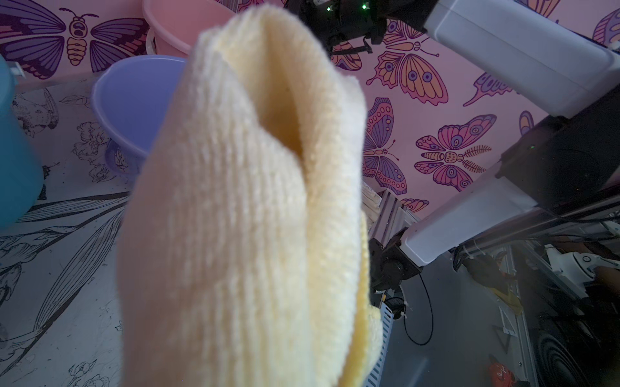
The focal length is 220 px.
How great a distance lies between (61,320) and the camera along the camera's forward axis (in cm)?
28.3

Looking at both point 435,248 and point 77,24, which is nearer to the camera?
point 435,248

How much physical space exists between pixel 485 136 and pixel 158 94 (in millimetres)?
714

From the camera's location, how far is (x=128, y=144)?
249 millimetres

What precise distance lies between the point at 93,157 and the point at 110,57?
255 millimetres

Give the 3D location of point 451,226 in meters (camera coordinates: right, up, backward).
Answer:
(0.241, -0.055, -0.342)

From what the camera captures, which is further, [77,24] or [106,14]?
[106,14]

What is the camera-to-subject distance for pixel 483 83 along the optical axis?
47.7cm

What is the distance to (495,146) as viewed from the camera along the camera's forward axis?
537 mm

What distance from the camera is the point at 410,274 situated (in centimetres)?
43.0

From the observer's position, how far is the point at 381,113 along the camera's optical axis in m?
0.614

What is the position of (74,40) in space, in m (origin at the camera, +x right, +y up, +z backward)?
(-0.448, 0.279, -0.431)

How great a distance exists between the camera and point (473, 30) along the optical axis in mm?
242

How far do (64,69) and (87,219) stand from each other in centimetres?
32.7

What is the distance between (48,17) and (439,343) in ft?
3.341

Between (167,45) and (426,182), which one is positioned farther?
(426,182)

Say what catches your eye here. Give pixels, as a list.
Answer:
- soft pale-yellow cloth [234, 218]

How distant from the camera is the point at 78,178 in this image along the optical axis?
0.369 metres
